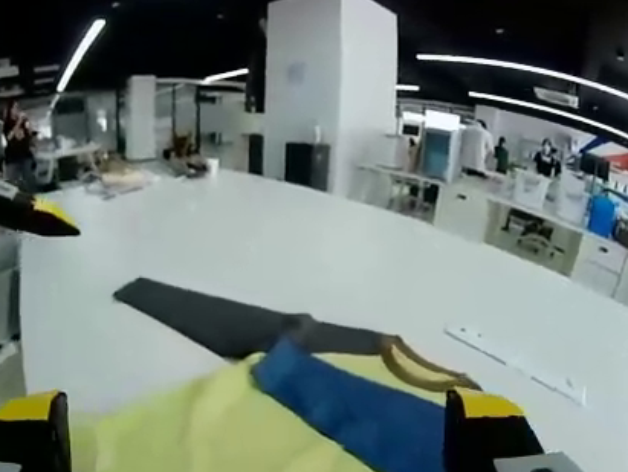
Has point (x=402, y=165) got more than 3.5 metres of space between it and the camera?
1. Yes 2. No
2.
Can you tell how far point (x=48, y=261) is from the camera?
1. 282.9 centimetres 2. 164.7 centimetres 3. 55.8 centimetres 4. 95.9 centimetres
3.
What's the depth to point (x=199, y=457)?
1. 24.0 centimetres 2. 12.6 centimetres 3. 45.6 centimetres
1.
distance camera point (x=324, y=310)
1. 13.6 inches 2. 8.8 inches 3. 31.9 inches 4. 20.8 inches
4.
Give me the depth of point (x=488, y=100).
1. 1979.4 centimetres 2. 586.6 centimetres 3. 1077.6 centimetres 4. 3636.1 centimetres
2.
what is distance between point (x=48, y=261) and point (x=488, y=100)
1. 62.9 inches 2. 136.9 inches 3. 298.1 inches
3.
